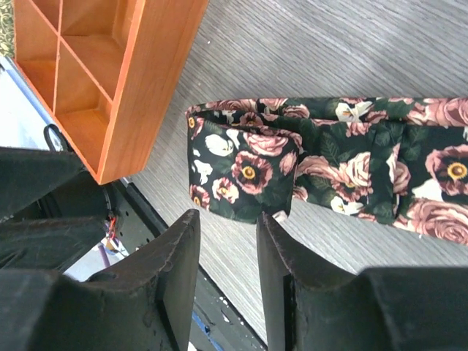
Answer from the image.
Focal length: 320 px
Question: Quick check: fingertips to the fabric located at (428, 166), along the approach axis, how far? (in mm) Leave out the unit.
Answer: 12

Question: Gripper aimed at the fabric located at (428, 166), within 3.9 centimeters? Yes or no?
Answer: no

